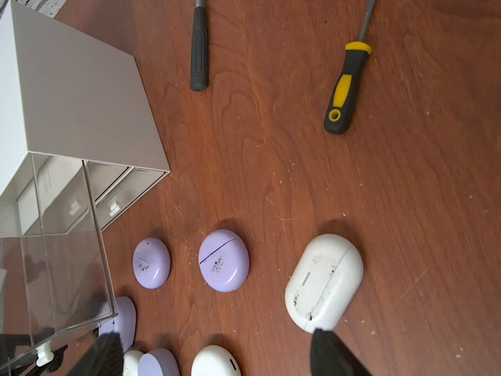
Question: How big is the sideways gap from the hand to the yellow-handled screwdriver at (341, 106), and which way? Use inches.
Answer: Looks like 3.3 inches right.

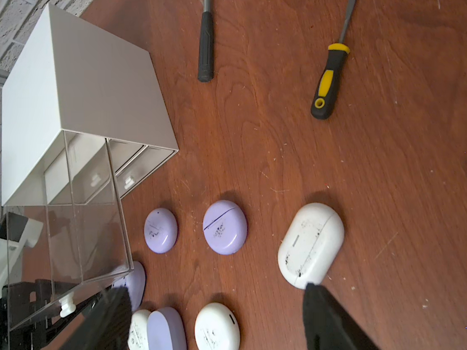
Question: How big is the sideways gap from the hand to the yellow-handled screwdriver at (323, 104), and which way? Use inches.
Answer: Looks like 3.4 inches right.

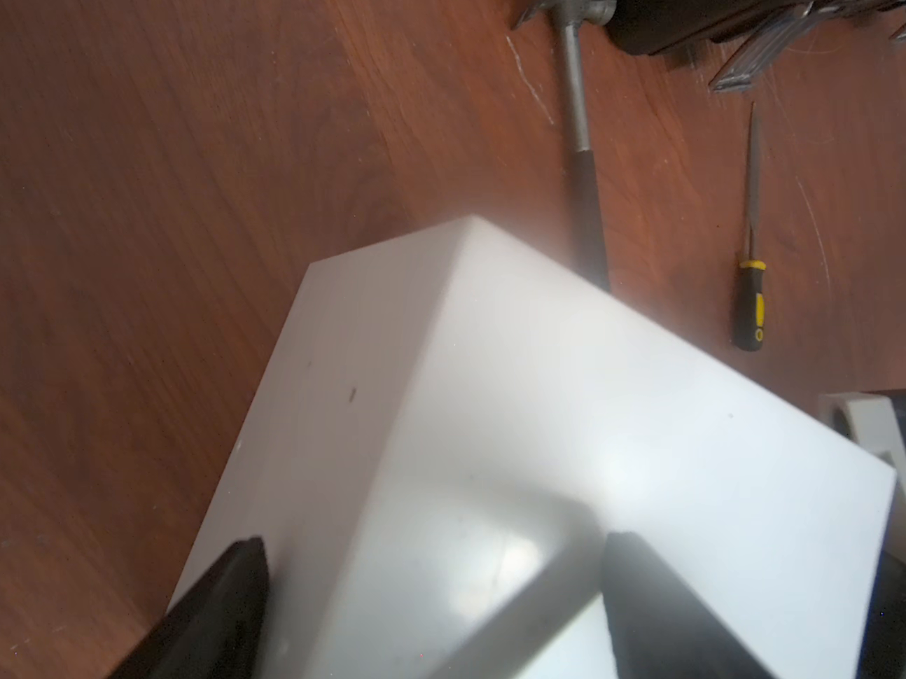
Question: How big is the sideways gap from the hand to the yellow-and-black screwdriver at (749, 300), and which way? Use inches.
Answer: Looks like 8.7 inches right.

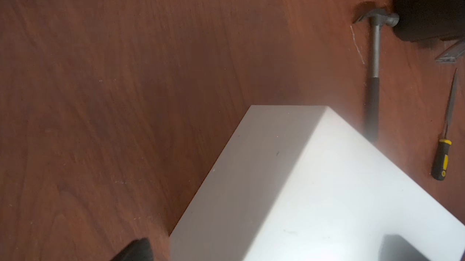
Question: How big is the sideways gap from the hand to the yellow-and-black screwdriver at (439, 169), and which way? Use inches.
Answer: Looks like 10.6 inches right.

